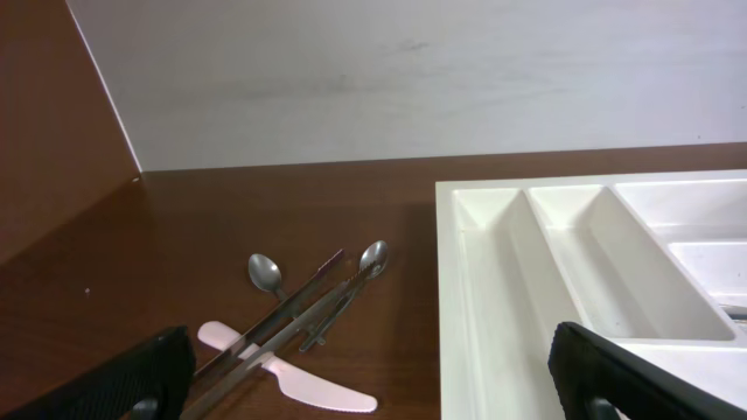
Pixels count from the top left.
Q1. tool tip to the pale pink plastic knife, distance please
Options: 16.9in | 8.2in
A1. 8.2in

